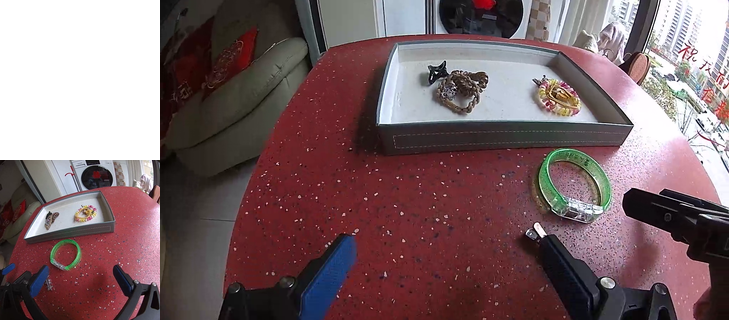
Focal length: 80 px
| pixel x=32, y=200 depth | 103.6cm |
| closer one (pixel x=129, y=222, the small silver hair clip at pixel x=49, y=284) | the small silver hair clip at pixel x=49, y=284 |
| distance camera to the speckled red table at pixel x=138, y=240 | 14.0cm |
| nearer to lens (pixel x=46, y=267 / pixel x=85, y=211) | pixel x=46, y=267 |
| pixel x=43, y=302 depth from viewpoint | 11.7cm |
| sensor-to-pixel x=42, y=219 distance | 32.0cm |
| measured depth of pixel x=102, y=201 | 26.1cm |
| line length the speckled red table at pixel x=138, y=240 to pixel x=102, y=201 | 20.0cm |
